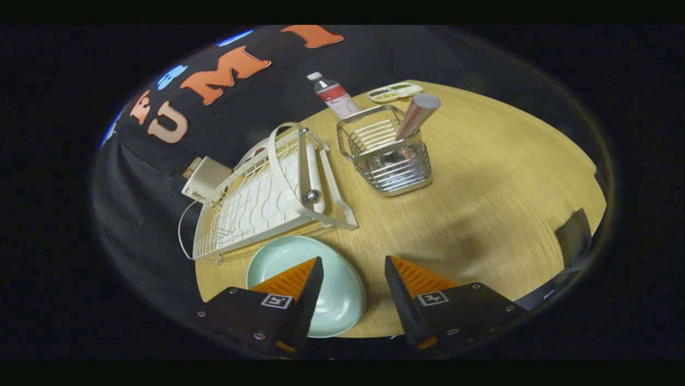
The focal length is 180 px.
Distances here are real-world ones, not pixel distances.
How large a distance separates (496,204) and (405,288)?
166 mm

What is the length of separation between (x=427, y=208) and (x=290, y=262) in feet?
0.683

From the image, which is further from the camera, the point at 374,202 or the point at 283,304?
the point at 374,202

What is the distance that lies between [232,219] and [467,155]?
0.527 meters

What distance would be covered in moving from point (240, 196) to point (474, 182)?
0.522m

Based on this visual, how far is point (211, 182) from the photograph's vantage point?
52.5 centimetres

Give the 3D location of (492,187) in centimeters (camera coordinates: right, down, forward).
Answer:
(18.5, -1.0, 16.3)

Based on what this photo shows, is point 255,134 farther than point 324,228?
Yes

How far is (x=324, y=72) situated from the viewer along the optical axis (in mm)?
495

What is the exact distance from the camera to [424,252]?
0.174 metres

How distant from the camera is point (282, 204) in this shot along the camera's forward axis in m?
0.323

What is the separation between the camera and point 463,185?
18.7cm

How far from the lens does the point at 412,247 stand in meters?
0.184

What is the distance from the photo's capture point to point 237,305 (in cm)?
6.0

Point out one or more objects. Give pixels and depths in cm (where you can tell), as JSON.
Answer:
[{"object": "spoon", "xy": [418, 115]}, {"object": "wire basket", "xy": [388, 155]}, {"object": "plate", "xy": [335, 291]}, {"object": "bottle", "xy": [333, 94], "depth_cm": 34.0}, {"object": "dish rack", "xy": [264, 198], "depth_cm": 36.4}]

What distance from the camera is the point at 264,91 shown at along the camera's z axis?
513 mm

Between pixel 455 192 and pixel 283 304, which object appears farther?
pixel 455 192

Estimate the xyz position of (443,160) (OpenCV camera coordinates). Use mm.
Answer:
(143, -55, 223)
